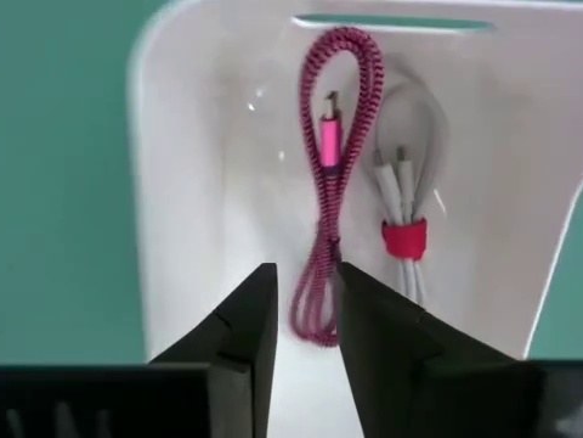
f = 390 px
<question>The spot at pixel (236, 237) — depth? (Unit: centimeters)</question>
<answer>20.5 centimeters</answer>
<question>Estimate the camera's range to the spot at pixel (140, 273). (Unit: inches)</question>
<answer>8.6 inches</answer>
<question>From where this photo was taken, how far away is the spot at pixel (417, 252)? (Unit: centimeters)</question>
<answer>19.5 centimeters</answer>
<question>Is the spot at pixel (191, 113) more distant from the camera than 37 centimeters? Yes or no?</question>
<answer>No</answer>
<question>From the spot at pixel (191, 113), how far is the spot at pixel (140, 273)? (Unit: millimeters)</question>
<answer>94 millimeters</answer>
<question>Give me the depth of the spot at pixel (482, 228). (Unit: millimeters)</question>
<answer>195 millimeters</answer>
